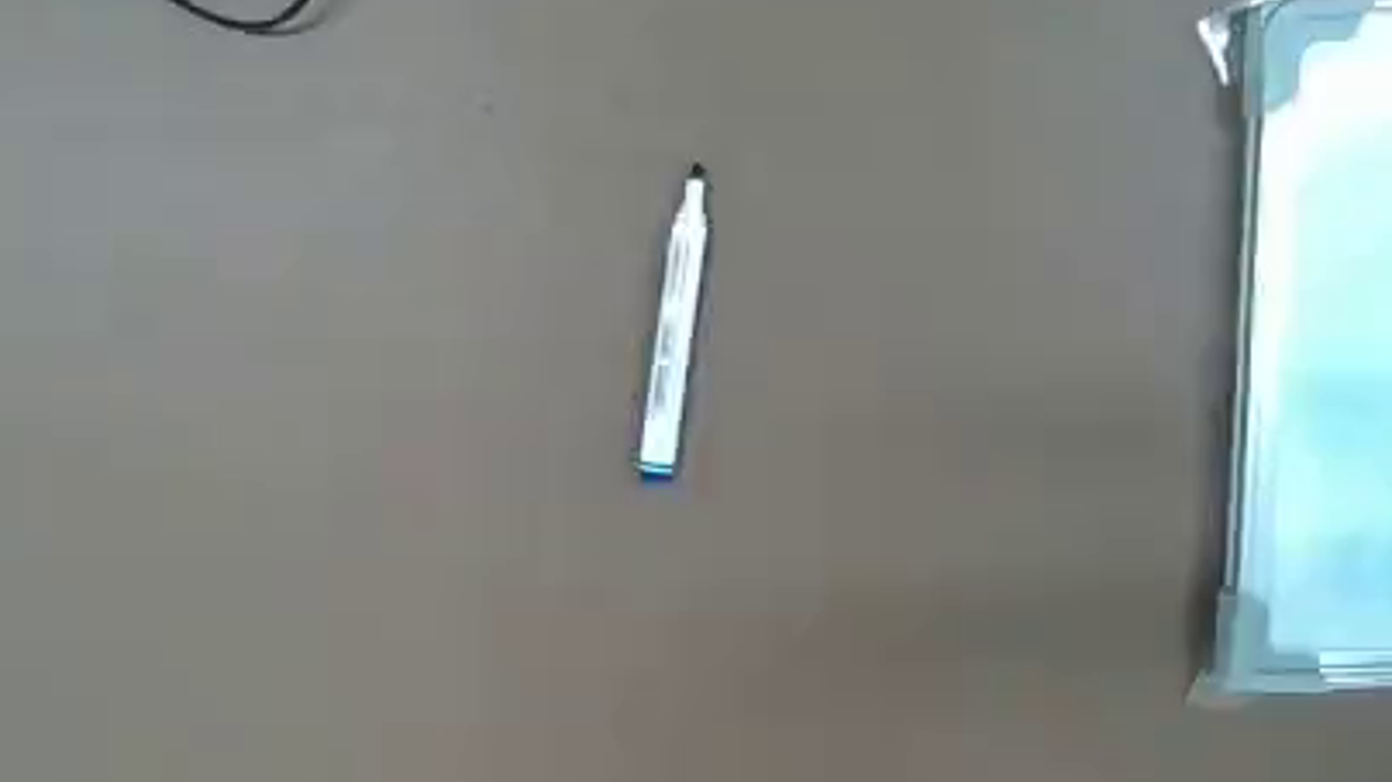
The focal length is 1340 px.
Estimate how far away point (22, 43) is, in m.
0.576
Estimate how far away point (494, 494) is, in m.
0.604
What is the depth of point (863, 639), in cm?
61.1
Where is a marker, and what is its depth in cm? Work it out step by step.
Position in the image: (690, 229)
Edges: (654, 481), (695, 170)
Span in pixels = sqrt((695 - 654)**2 + (481 - 170)**2) = 314 px
True span ~ 13.5 cm
Depth = focal length * true span / span in pixels = 1340 * 13.5 / 314 = 57.6 cm
